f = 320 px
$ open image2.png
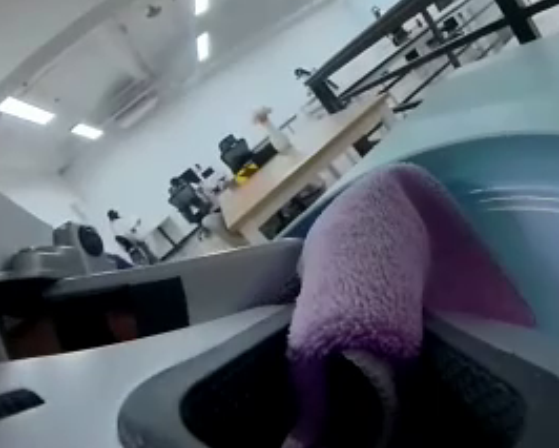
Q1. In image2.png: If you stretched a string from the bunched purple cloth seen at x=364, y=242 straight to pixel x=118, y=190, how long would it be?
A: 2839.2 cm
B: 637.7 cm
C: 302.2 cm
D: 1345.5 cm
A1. B

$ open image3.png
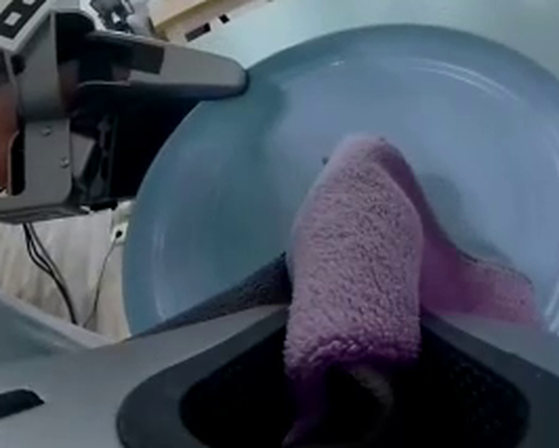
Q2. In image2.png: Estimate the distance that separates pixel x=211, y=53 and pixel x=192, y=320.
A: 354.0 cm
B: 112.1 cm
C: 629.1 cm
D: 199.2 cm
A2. C

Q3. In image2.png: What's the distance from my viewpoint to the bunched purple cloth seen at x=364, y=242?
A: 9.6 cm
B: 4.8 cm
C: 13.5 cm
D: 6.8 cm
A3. A

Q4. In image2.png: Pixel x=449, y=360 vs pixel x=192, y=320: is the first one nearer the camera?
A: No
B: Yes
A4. B

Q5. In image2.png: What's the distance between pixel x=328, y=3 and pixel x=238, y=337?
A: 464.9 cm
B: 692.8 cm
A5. B

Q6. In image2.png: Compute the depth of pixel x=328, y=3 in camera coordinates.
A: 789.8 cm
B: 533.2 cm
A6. B

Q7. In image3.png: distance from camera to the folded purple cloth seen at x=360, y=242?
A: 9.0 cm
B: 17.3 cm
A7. A

